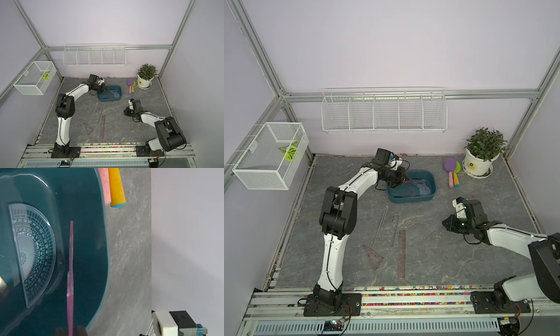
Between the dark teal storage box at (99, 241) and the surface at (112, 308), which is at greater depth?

the surface at (112, 308)

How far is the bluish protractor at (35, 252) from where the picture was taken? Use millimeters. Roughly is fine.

191 mm

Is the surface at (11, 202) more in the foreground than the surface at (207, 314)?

yes

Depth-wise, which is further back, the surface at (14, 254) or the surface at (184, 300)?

the surface at (184, 300)

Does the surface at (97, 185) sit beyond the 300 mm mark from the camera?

no

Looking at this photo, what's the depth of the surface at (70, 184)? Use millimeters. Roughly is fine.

185 mm

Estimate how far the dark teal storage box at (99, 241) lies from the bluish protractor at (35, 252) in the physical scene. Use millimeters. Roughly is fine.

71 mm

